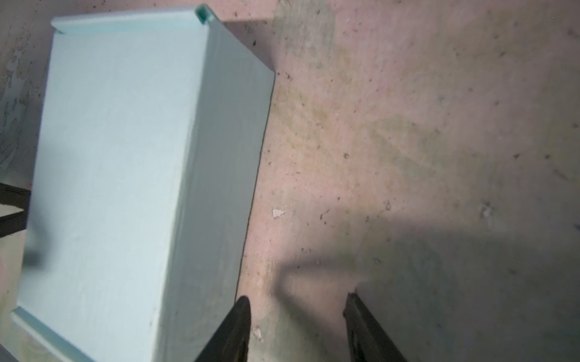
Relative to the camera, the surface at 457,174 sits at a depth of 8.6 cm.
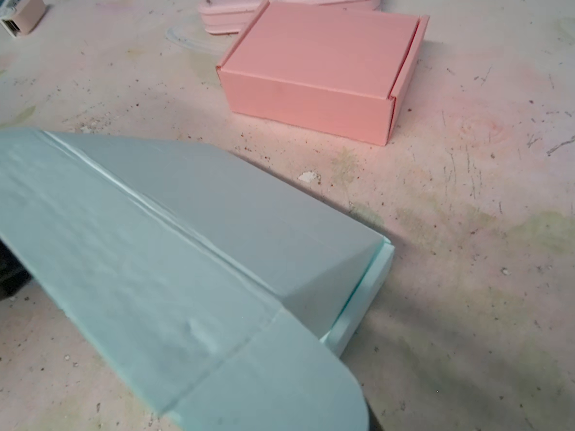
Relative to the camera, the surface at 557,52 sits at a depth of 28.9 cm.
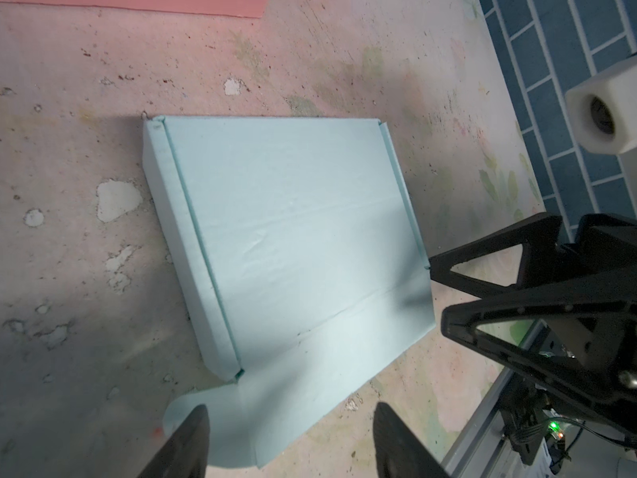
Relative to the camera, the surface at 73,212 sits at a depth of 11.1 cm.
